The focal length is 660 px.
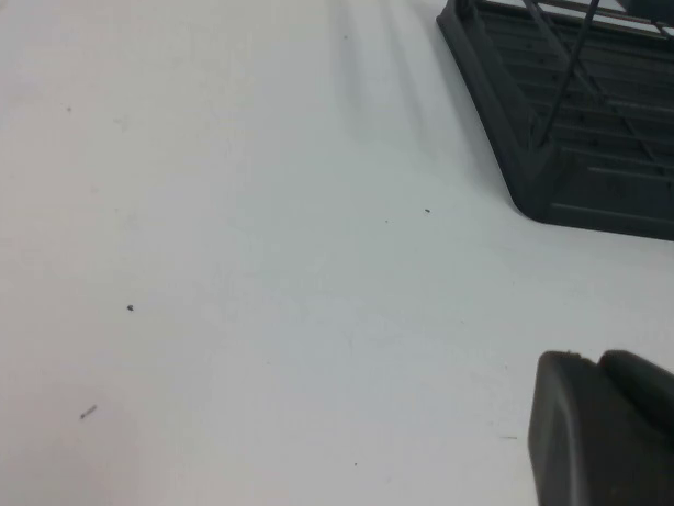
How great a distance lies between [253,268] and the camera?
11.40 inches

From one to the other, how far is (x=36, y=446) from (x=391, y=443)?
4.63 inches

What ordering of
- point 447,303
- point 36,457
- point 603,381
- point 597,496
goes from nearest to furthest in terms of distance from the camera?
point 597,496, point 603,381, point 36,457, point 447,303

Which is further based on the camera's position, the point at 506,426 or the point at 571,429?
the point at 506,426

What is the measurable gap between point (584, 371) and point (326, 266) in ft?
0.661

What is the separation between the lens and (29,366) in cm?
23.2

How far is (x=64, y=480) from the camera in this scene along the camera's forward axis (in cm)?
20.4

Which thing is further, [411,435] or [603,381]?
[411,435]

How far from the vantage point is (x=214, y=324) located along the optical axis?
262mm

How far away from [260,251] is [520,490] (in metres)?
0.145

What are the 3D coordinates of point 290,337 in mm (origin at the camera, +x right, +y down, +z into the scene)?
(-19, 34, 265)

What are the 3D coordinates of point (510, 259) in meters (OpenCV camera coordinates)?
(0.087, 0.003, 0.333)

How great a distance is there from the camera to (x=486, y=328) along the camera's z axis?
29.2 centimetres

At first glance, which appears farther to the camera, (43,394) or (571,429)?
(43,394)

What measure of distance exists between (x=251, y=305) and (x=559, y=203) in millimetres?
185

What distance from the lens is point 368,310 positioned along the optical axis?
286mm

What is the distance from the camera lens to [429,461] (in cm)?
23.6

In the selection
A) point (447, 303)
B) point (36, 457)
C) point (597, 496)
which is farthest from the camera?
point (447, 303)

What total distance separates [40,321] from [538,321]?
0.208m

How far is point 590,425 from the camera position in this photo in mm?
88

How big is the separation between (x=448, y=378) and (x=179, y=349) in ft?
0.348

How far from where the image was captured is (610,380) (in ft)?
0.334

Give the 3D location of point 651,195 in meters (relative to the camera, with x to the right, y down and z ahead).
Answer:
(0.169, -0.031, 0.361)
